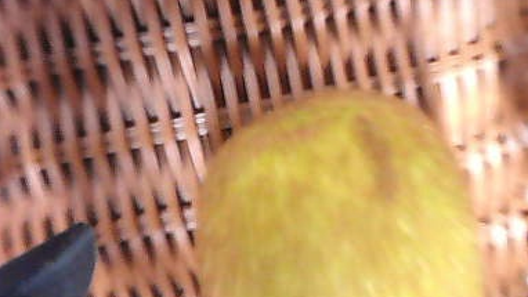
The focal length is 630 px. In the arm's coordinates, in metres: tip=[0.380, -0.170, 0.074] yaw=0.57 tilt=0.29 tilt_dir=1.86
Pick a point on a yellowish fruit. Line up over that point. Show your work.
Yellowish fruit: at (339, 259)
Spot straight below the gripper: (334, 236)
Offset right in the picture ≈ 0.000 m
Offset up in the picture ≈ 0.001 m
Picture right, in the arm's axes = (cos(yaw), sin(yaw)) = (cos(0.57), sin(0.57)) = (0.842, 0.540)
Picture up, in the arm's axes = (-sin(yaw), cos(yaw)) = (-0.540, 0.842)
Move = offset right × picture right + offset up × picture up = 0.000 × (0.842, 0.540) + 0.001 × (-0.540, 0.842) = (-0.001, 0.001) m
New position = tip + move = (0.380, -0.170) + (-0.001, 0.001) = (0.379, -0.169) m
Length of the move = √((-0.001)² + 0.001²) = 0.001 m
Lined up already (within 0.02 m)? 0.001 < 0.02, so yes
